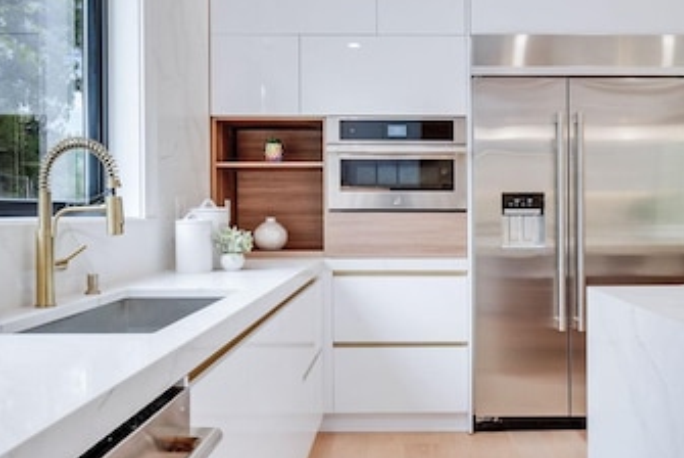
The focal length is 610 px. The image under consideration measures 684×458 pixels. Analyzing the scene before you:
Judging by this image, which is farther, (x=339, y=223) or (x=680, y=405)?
(x=339, y=223)

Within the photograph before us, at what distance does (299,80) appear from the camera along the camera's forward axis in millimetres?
3108

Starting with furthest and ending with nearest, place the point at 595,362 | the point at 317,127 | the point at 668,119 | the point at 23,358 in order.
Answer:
the point at 317,127 → the point at 668,119 → the point at 595,362 → the point at 23,358

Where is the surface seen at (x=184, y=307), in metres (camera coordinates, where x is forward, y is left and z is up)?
(1.91, 0.46, -0.23)

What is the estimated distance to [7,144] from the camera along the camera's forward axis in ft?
6.12

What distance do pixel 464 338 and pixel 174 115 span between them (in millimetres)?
1695

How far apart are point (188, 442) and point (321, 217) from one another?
2413mm

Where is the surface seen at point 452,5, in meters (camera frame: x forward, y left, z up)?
(2.98, -0.56, 1.12)

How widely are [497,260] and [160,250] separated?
5.05 ft

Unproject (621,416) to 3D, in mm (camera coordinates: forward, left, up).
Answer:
(1509, -727, -484)

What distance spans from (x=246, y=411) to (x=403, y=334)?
1.58 metres

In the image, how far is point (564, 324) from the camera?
2900mm

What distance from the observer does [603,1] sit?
9.44ft

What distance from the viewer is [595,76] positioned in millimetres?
2867

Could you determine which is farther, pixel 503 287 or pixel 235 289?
pixel 503 287

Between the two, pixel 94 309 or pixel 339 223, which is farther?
pixel 339 223

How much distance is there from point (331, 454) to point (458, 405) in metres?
0.66

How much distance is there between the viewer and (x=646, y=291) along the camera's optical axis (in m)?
1.66

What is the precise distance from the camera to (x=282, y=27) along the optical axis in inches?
122

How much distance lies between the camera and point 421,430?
10.1 feet

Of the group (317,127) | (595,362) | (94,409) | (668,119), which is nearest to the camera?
(94,409)

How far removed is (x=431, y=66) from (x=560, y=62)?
638mm

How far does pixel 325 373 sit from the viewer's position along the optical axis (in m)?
3.03
